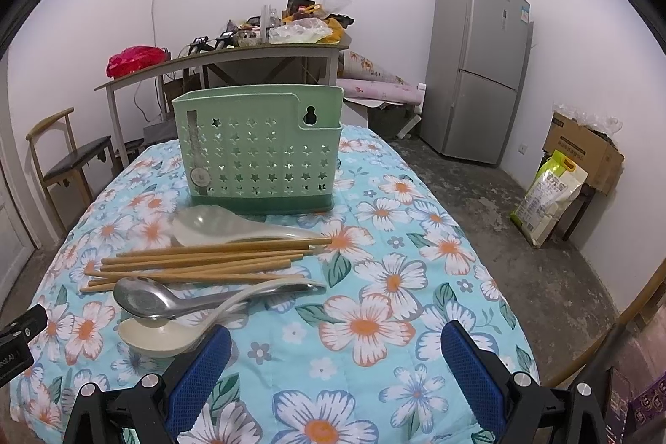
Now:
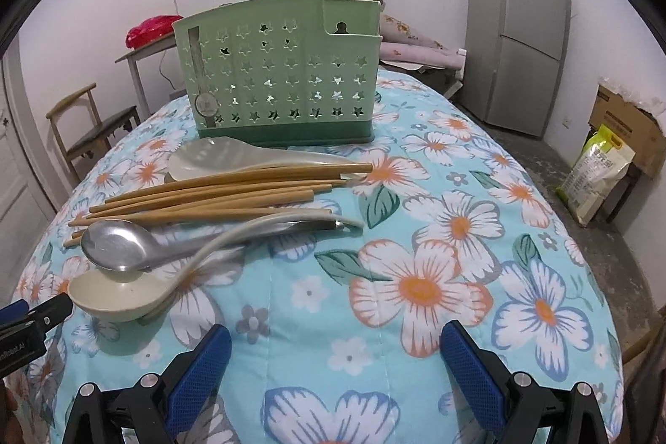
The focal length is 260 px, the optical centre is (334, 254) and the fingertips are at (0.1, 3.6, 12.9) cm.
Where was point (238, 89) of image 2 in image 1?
[228, 168]
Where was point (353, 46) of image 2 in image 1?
[319, 138]
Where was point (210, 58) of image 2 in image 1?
[205, 140]
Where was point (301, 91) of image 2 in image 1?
[278, 173]
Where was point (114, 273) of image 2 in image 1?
[147, 321]
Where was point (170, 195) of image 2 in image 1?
[179, 257]
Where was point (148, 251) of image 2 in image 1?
[170, 304]
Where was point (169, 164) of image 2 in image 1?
[173, 227]
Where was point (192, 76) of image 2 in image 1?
[189, 152]
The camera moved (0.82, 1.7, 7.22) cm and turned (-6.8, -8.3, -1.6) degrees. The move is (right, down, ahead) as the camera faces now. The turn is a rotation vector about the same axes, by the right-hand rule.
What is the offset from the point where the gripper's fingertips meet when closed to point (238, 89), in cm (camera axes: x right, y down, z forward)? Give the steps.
Same point in image 1: (228, 168)
Lens distortion: too large to triangulate
Depth ≈ 17.8 cm
Right of the camera ≈ -8.2 cm
Down from the camera ≈ -14.1 cm
Offset = (right, down, depth) - fingertips = (-8.2, -14.1, 17.8) - (0.1, 3.6, 12.9) = (-8.3, -17.7, 4.9) cm
If I closed now, would that point be between the fingertips? no
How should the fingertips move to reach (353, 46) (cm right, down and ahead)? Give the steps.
Same point in image 1: (319, 138)
Lens distortion: too large to triangulate
Depth ≈ 15.2 cm
Right of the camera ≈ 1.5 cm
Down from the camera ≈ -16.0 cm
Offset = (right, down, depth) - fingertips = (1.5, -16.0, 15.2) - (0.1, 3.6, 12.9) = (1.4, -19.6, 2.3) cm
If I closed now, would that point be between the fingertips? no
